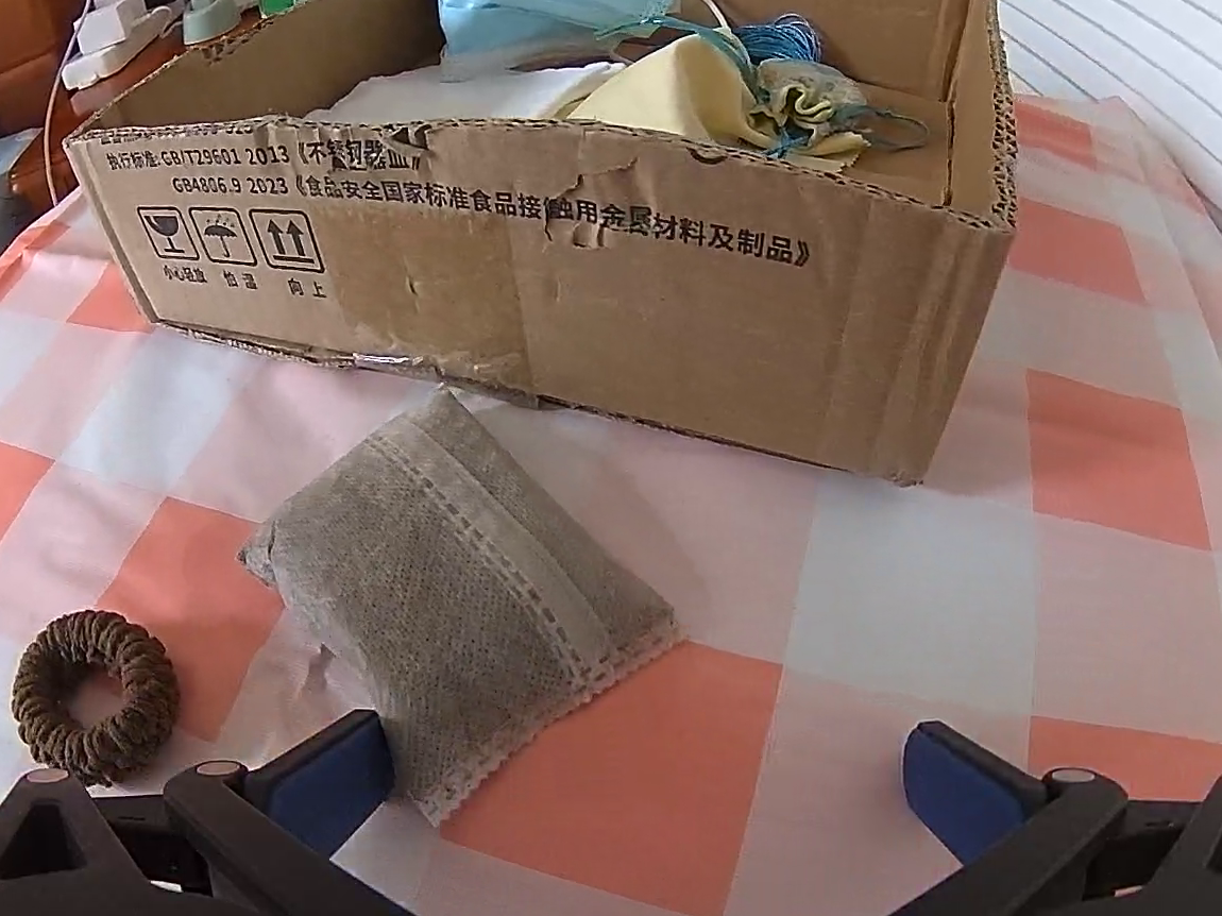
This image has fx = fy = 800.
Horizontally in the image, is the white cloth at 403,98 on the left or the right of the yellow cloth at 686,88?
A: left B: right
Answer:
A: left
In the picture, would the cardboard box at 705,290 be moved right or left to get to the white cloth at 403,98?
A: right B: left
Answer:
B: left
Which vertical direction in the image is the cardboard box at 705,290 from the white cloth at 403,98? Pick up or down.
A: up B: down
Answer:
B: down
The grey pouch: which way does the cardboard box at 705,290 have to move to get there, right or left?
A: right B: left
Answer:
B: left
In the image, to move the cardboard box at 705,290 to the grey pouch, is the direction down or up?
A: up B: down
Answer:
B: down
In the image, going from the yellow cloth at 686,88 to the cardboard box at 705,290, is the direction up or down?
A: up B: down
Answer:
B: down
